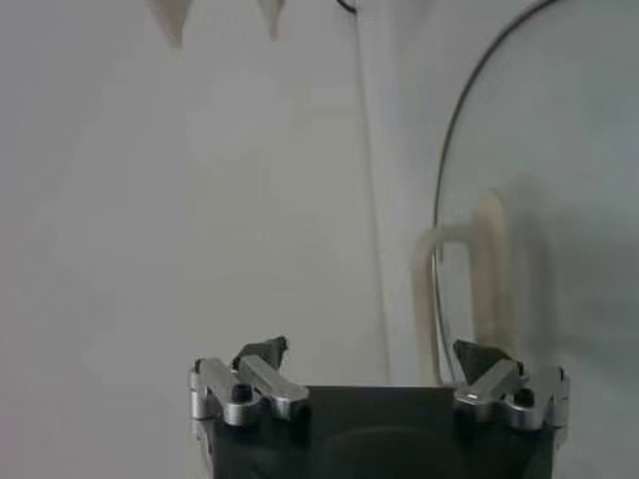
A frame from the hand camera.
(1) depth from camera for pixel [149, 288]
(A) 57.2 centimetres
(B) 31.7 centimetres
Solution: A
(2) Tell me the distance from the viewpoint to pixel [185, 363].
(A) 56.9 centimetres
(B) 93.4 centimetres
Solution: A
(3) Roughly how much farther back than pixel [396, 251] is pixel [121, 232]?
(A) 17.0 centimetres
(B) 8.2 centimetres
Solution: B
